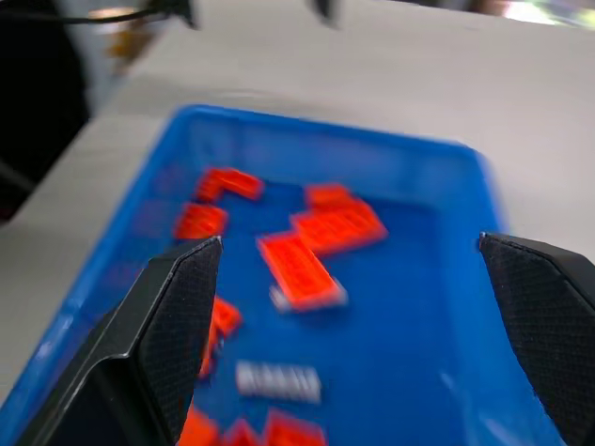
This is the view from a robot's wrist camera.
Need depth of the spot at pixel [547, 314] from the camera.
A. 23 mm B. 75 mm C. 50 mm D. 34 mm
B. 75 mm

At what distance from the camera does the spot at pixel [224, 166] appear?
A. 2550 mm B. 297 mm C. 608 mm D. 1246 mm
B. 297 mm

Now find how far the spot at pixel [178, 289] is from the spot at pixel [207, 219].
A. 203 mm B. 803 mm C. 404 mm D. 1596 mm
A. 203 mm

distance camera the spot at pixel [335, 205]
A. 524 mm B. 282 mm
B. 282 mm

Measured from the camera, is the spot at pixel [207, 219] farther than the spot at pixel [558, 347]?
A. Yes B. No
A. Yes

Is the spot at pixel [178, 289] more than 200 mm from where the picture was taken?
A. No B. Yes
A. No

